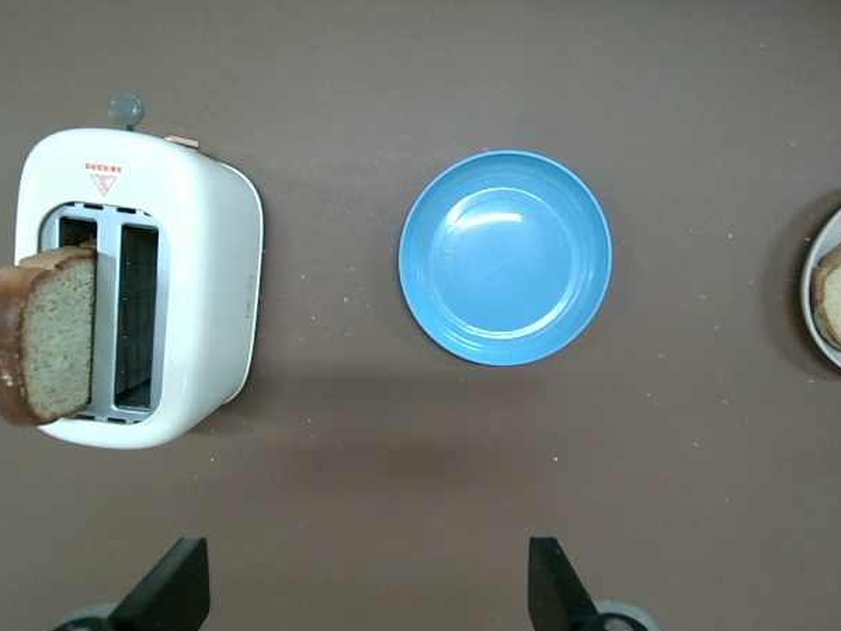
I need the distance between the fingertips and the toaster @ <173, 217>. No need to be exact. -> ~284mm.
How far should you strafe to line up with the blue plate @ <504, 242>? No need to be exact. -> Right: 105mm.
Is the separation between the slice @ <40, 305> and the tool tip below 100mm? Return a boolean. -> False
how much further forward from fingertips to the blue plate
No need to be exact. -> ~369mm.
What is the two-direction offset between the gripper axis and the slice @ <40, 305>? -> Left: 202mm and up: 71mm.
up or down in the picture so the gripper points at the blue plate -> Up.
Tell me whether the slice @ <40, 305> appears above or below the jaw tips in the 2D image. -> Above.
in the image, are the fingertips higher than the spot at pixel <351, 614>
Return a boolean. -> True.
